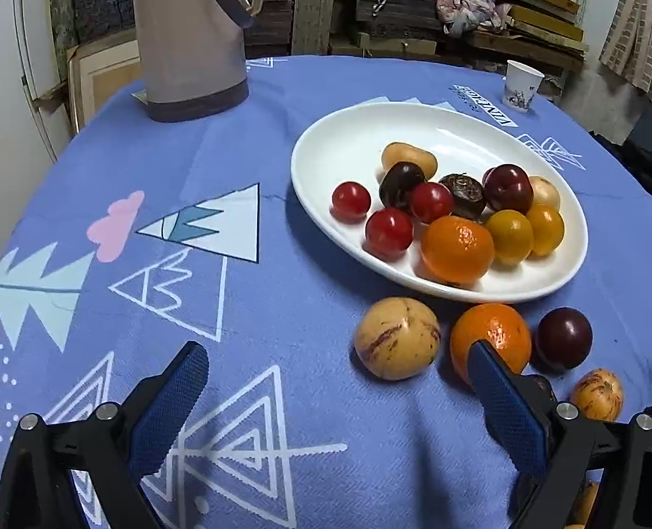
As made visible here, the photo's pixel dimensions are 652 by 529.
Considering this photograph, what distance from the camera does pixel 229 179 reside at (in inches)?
11.02

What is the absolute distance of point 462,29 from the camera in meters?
0.993

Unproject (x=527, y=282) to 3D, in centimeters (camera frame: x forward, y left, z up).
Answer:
(19.6, -14.2, -1.4)

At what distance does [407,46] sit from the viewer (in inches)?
44.98

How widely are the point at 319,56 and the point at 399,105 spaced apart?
0.344 m

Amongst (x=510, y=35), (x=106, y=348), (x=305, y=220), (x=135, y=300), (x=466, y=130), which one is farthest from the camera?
(x=510, y=35)

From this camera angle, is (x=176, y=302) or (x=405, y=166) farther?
(x=405, y=166)

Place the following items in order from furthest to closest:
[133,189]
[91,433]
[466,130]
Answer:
[466,130] > [133,189] > [91,433]

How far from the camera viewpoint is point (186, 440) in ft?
0.453

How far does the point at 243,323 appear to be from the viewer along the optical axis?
7.35 inches

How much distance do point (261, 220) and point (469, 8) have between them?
1.410 metres

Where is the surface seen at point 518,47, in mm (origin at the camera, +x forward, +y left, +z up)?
(1021, -864, 976)

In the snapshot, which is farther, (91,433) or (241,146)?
(241,146)

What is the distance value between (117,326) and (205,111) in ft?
1.033

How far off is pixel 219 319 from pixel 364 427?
0.105 meters

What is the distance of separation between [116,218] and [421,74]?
0.574 m

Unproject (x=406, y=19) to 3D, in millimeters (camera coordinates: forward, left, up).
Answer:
(1047, -332, 1039)

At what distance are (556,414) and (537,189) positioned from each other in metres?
0.217

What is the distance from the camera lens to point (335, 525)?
11.4 cm

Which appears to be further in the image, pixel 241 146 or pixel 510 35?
pixel 510 35

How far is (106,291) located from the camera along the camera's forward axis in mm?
194

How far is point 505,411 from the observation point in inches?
3.10

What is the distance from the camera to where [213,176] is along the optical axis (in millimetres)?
283
